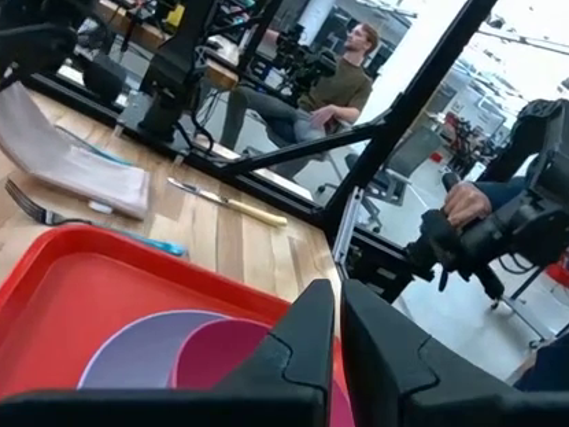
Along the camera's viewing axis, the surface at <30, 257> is 0.397 meters out.
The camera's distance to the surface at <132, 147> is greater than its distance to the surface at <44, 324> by 0.378 meters.
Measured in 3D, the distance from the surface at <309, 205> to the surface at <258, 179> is 0.115 meters.
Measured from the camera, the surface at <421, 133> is 3.537 meters away.
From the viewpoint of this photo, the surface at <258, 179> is 0.872 meters away.
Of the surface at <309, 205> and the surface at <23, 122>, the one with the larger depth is the surface at <309, 205>.
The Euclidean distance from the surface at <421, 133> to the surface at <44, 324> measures 3.501 meters.
